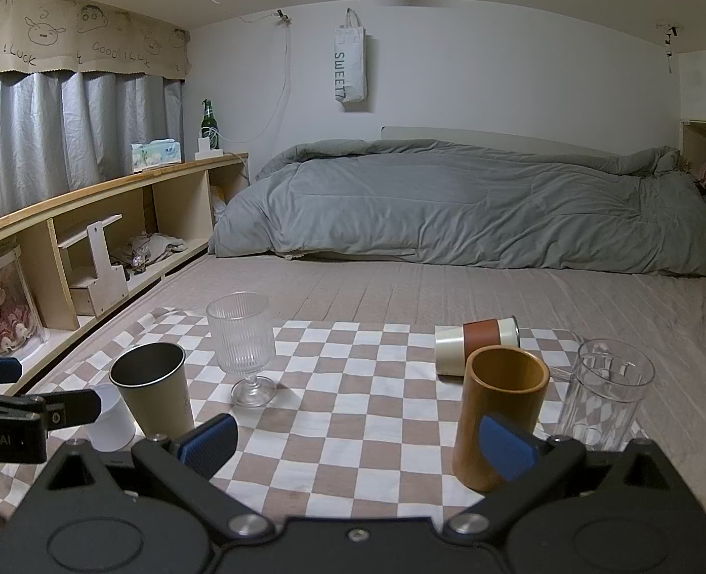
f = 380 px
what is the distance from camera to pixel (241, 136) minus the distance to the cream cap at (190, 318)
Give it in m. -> I can't see the cream cap here.
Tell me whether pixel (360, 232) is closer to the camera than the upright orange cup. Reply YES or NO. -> NO
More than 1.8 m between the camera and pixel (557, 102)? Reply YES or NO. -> NO
